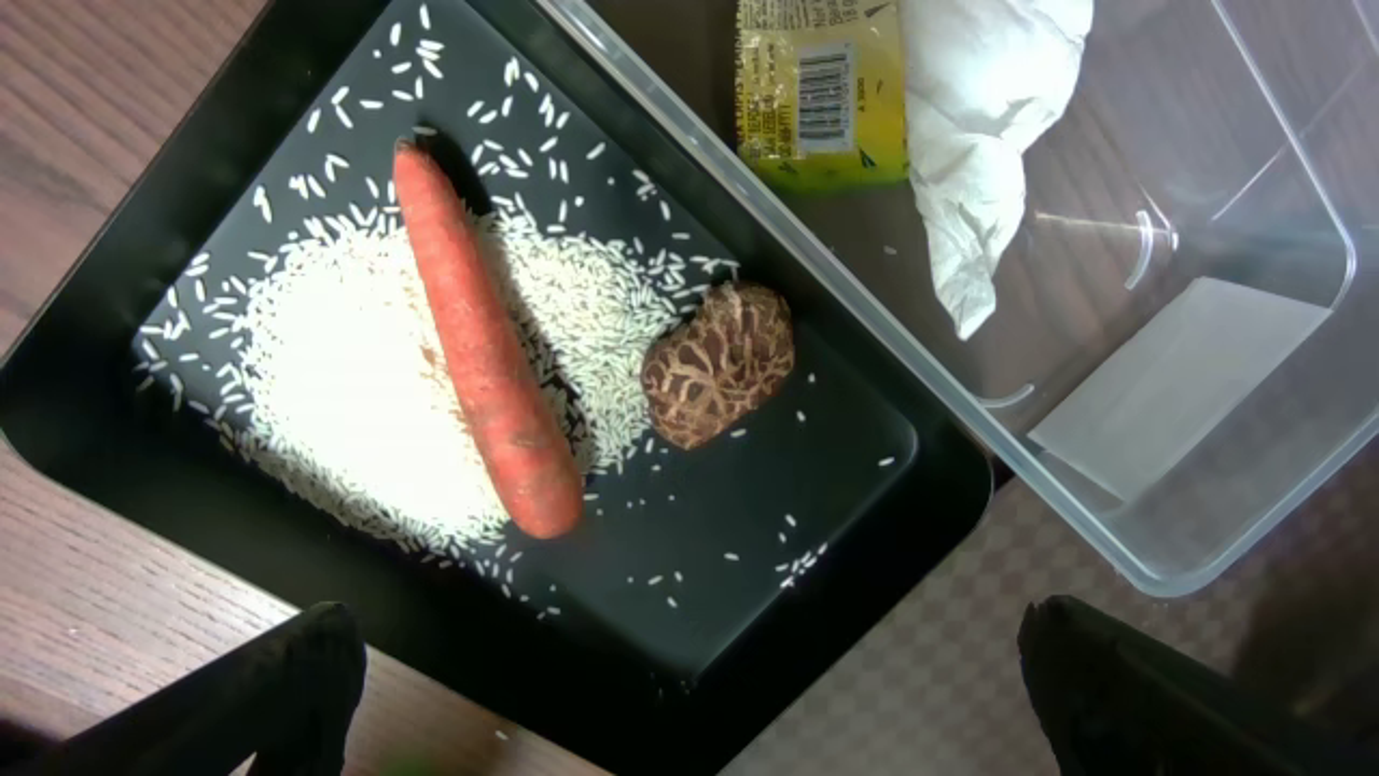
the carrot span across: 23 millimetres
the carrot max extent: 132 millimetres
the white napkin or the black tray farther away: The black tray
